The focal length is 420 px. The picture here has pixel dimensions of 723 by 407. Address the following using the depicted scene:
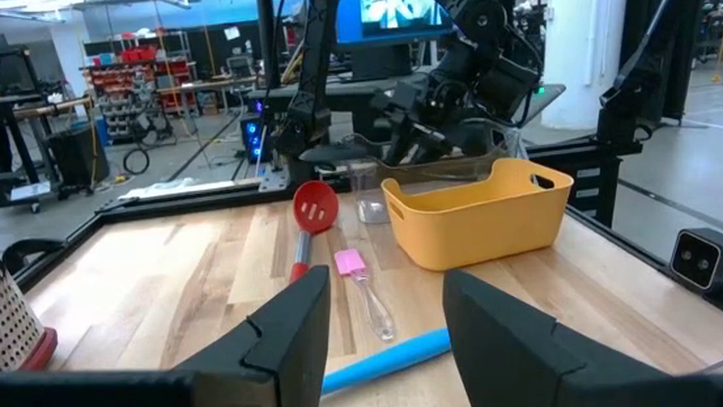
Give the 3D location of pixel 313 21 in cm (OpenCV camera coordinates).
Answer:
(-7.5, -27.9, 65.0)

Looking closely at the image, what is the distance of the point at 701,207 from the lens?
2.208 metres

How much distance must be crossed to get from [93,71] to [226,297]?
4.254 m

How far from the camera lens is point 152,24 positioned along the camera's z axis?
401.7 cm

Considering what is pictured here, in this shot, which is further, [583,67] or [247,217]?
[583,67]

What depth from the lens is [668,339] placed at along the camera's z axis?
0.360 metres

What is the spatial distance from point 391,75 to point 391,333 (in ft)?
2.811

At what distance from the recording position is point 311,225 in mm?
621

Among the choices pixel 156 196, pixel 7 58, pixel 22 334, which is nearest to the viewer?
pixel 22 334

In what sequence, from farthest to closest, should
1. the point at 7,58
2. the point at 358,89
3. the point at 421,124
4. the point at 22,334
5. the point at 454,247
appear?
the point at 7,58, the point at 358,89, the point at 421,124, the point at 454,247, the point at 22,334

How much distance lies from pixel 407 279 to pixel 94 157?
372.3 cm

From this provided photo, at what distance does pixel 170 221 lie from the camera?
2.335 feet

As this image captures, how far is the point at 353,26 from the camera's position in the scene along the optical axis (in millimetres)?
964

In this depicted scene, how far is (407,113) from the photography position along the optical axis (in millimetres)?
617

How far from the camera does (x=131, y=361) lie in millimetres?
388

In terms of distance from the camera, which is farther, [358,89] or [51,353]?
[358,89]

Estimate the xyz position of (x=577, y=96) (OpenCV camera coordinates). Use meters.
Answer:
(1.799, -0.896, 3.588)

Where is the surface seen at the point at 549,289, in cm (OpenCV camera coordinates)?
(19.3, 8.9, 43.8)

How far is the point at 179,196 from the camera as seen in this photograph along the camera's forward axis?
2.582 ft

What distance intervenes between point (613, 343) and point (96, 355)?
0.478m

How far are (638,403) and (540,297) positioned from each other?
1.371ft

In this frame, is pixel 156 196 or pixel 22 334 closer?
pixel 22 334

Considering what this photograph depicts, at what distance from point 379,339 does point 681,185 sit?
2797 mm
